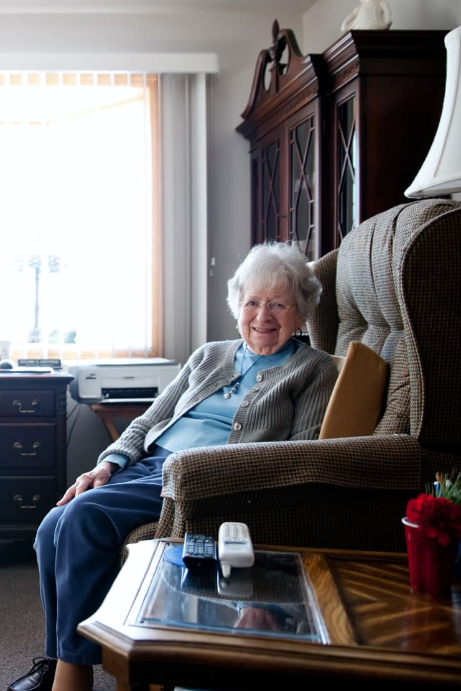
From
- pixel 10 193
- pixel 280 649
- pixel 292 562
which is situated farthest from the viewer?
pixel 10 193

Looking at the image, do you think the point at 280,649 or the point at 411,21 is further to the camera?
the point at 411,21

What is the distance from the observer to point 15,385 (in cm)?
299

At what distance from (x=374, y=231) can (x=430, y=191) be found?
18cm

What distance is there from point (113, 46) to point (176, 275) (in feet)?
3.95

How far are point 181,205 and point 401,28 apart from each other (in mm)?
1340

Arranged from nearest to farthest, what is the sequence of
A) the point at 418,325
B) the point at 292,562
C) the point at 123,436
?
the point at 292,562, the point at 418,325, the point at 123,436

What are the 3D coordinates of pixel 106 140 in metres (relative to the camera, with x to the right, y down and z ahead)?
(-0.62, -1.02, 3.64)

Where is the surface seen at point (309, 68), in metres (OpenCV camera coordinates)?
(0.29, -1.00, 2.65)

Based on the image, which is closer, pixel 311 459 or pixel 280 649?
pixel 280 649

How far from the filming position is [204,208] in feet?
11.8

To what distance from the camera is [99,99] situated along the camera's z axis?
364cm

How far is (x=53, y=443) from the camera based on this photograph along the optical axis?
301 centimetres

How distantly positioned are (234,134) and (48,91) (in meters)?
0.95

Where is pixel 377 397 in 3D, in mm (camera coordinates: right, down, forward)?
(340, 120, 1695)

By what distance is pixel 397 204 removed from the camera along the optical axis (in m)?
2.45

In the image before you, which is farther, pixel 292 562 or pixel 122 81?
pixel 122 81

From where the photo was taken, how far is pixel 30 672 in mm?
1869

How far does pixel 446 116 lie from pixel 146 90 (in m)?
2.35

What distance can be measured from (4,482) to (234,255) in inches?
64.3

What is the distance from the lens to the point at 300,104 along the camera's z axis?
2.88 meters

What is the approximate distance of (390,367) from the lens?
5.73 feet

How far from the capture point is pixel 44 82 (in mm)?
3581
